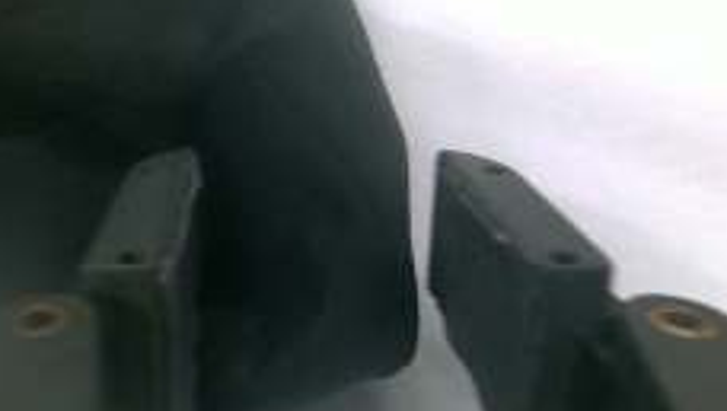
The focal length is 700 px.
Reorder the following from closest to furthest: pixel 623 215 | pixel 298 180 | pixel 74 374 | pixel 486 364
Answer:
1. pixel 74 374
2. pixel 486 364
3. pixel 298 180
4. pixel 623 215

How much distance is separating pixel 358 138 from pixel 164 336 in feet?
0.204

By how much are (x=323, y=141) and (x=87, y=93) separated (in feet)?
0.199

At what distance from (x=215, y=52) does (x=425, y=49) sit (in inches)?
2.14

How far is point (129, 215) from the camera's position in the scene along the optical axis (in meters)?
0.081

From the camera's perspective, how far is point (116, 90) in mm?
145

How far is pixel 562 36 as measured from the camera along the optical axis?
17.3 centimetres

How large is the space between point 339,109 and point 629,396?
76 millimetres

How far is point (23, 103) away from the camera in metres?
0.152

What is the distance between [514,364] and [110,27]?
12.0cm

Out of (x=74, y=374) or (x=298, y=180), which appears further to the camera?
(x=298, y=180)

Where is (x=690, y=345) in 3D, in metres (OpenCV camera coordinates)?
(0.029, 0.012, 0.068)

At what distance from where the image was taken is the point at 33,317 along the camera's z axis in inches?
2.58

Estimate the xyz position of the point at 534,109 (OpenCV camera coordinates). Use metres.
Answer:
(0.037, -0.022, 0.162)

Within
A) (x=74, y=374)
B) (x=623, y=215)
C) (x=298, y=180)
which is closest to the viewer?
(x=74, y=374)

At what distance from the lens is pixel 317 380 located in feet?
0.323

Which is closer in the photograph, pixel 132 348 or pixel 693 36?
pixel 132 348

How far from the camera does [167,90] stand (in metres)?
0.142

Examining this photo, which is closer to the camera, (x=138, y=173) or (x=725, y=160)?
(x=138, y=173)

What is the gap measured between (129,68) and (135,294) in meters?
0.090

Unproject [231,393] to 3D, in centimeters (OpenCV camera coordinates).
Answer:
(-1.9, 2.7, 9.8)

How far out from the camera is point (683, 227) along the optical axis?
0.487 feet

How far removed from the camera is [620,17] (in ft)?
0.577
